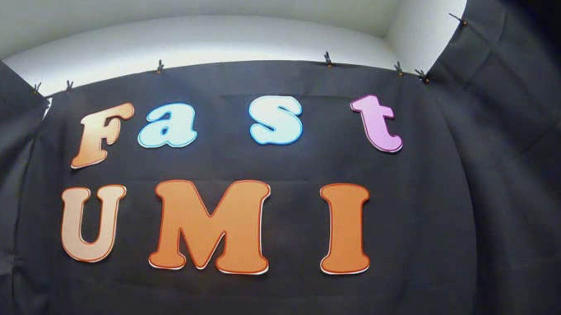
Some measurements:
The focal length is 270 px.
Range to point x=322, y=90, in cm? 111.5 centimetres.
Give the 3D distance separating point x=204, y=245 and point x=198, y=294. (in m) 0.173 metres.
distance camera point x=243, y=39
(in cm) 160.9 centimetres.
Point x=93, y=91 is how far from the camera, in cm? 114.5 centimetres.
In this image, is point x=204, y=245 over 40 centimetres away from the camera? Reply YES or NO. YES.
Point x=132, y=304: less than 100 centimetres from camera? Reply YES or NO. YES.
